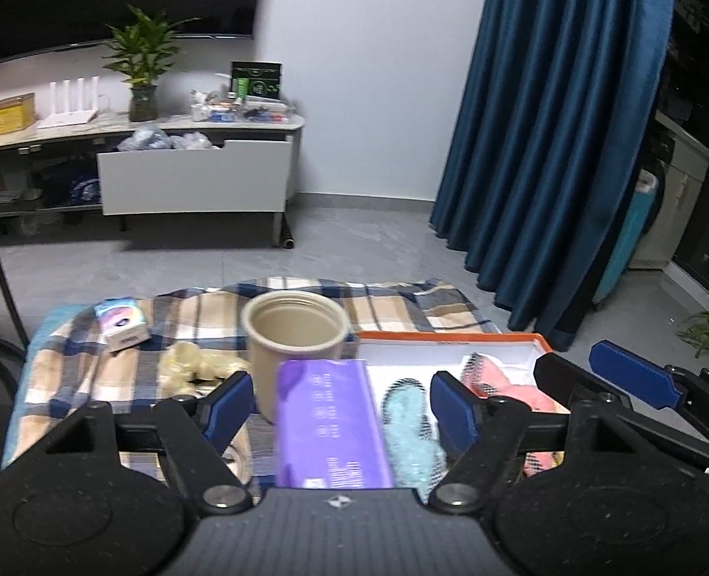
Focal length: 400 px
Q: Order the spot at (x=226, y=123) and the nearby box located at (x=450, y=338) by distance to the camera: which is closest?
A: the nearby box located at (x=450, y=338)
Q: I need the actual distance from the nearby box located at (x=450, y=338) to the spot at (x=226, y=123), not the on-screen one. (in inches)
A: 38.6in
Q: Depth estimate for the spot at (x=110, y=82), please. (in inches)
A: 43.2in
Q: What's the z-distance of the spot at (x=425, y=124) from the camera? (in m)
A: 1.564m
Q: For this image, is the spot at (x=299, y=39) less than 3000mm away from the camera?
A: yes
